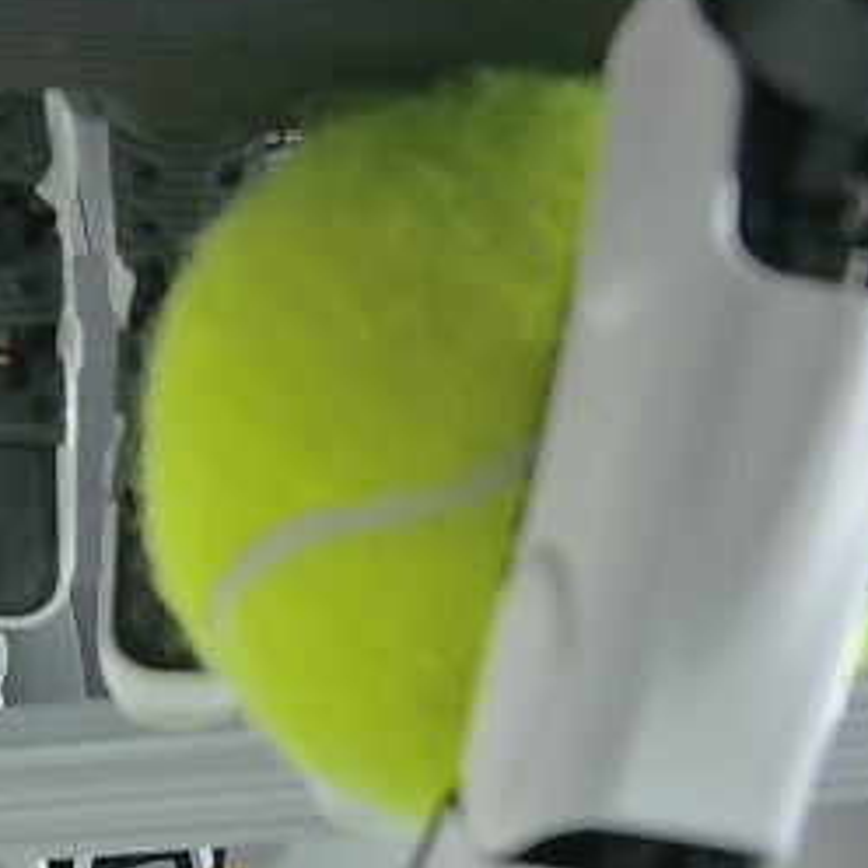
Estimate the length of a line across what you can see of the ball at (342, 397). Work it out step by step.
True span ≈ 4.4 cm
Edges: (266, 730), (411, 99)
Span in the image = √((411 − 266)² + (730 − 99)²) = 647 px
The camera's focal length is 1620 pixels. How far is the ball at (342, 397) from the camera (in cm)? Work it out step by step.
Depth = focal length × true span / span in the image = 1620 × 4.4 / 647 = 11.0 cm
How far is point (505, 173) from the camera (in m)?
0.099
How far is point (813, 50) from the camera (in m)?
0.071
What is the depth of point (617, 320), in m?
0.080
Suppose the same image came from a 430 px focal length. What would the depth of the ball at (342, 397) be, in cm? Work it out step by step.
Depth = focal length × true span / span in the image = 430 × 4.4 / 647 = 2.9 cm
